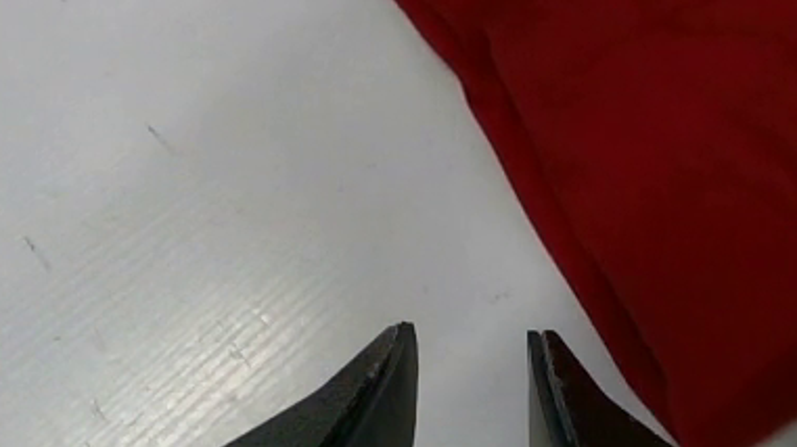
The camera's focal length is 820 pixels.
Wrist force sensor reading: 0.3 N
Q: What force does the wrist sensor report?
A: The wrist sensor reports a force of 0.3 N.
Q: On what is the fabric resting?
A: On the white surface
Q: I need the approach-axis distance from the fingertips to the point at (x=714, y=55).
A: ~20.8 centimetres
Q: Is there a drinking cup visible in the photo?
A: No, there is no drinking cup visible in the photo.
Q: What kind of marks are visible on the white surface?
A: Scratches
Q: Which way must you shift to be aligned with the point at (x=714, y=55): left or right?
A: Right
